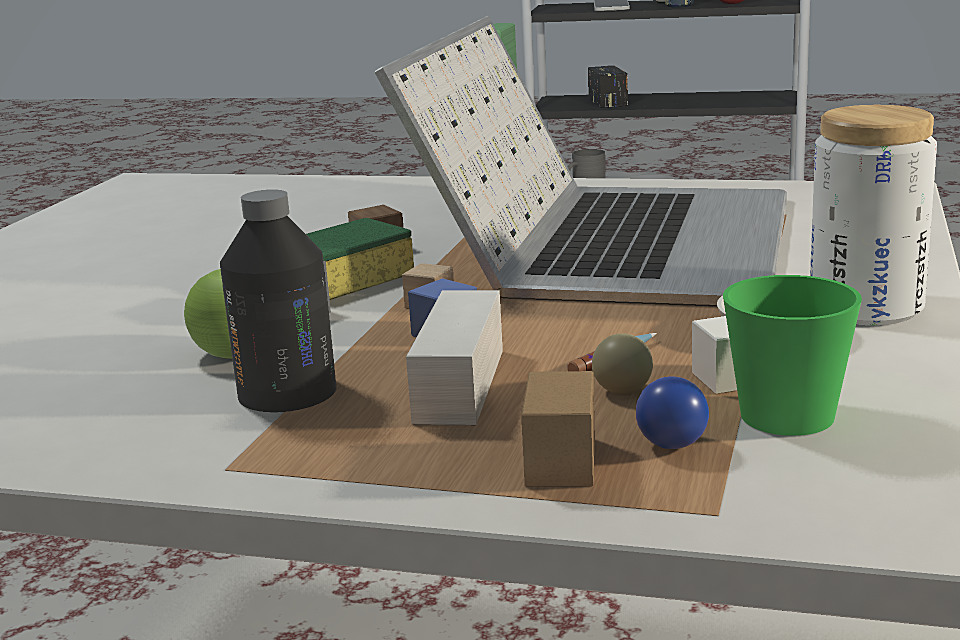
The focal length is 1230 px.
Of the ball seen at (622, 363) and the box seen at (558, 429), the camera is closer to the box.
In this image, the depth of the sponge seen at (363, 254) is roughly 1.035 m.
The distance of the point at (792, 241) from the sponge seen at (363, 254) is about 0.385 m.
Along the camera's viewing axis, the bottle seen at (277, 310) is 0.790 m out.
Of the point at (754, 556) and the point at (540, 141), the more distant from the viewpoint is the point at (540, 141).
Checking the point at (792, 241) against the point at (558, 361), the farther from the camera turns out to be the point at (792, 241).
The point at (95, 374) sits 0.897 m from the camera.
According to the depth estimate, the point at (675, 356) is 0.866 m from the camera.
